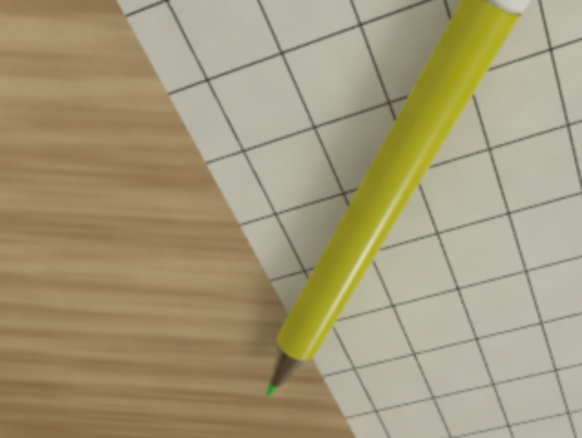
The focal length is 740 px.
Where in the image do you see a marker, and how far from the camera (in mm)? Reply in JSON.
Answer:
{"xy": [416, 135], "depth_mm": 166}

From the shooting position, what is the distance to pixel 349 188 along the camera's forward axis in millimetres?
190

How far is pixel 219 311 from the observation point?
21.8cm

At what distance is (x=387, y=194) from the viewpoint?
175 millimetres

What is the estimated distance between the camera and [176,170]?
0.195m

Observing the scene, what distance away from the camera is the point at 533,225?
187mm

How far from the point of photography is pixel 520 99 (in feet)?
0.561

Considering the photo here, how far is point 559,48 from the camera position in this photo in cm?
16.4
